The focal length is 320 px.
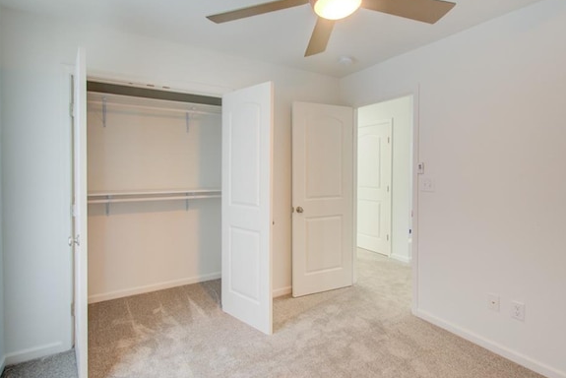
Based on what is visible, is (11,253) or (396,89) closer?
(11,253)

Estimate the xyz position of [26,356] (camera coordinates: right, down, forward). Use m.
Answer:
(-1.78, 1.16, 2.10)

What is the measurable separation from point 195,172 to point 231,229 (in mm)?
1113

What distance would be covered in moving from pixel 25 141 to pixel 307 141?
7.67ft

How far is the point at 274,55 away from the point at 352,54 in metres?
0.74

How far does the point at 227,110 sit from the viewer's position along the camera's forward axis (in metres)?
2.82

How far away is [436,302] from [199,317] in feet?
6.77

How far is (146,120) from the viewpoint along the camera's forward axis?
3.28 meters

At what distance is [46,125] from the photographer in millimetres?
2158

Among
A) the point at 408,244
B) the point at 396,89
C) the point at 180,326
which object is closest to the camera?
the point at 180,326

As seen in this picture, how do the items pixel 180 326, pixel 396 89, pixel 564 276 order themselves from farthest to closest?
1. pixel 396 89
2. pixel 180 326
3. pixel 564 276

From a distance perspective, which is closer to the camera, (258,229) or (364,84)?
(258,229)

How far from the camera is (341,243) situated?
3.51 metres

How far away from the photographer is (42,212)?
84.8 inches

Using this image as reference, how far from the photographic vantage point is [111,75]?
245cm

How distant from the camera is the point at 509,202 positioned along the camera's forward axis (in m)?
2.24

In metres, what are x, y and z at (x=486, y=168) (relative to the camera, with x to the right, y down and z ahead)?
(1.49, -0.15, 2.37)

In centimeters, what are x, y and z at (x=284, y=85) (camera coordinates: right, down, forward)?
(2, -109, 333)

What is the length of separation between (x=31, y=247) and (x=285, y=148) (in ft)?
7.52

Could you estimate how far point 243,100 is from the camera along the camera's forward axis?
2655 millimetres

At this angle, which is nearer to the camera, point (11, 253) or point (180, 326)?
point (11, 253)

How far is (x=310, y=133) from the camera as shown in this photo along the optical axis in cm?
329

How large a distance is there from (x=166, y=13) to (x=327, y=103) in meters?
1.98
